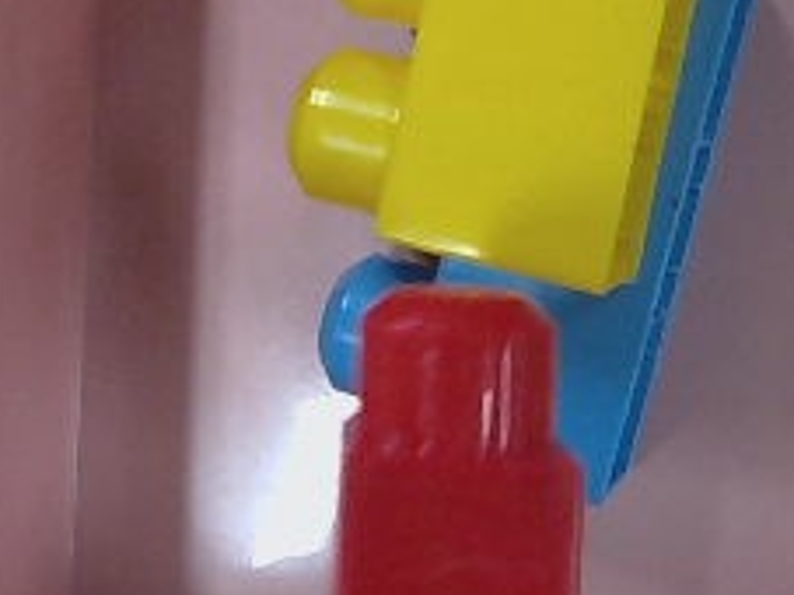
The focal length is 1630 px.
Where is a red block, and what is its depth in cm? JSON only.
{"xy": [463, 488], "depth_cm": 21.2}
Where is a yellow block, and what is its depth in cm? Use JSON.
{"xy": [501, 145], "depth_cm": 24.8}
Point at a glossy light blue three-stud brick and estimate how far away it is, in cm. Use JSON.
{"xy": [610, 330], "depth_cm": 27.1}
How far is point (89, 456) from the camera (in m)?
0.339
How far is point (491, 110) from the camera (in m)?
0.248
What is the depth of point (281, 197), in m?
0.328
